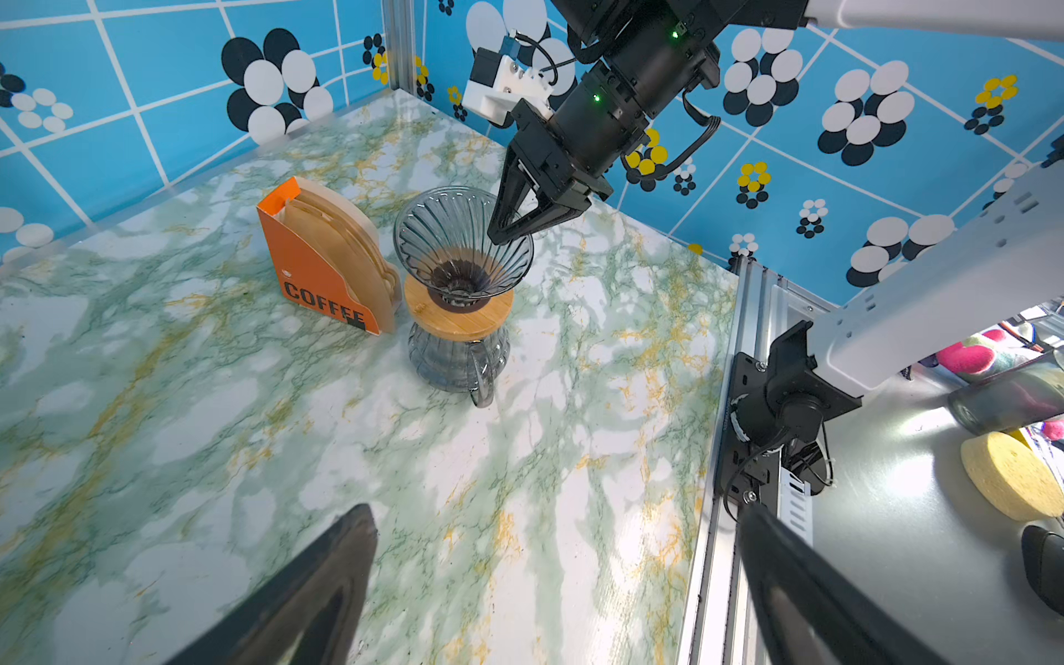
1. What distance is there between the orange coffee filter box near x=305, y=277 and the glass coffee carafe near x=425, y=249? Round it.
15cm
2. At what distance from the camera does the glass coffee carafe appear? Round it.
32cm
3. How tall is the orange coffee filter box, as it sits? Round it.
11cm
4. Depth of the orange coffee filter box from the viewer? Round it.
38cm
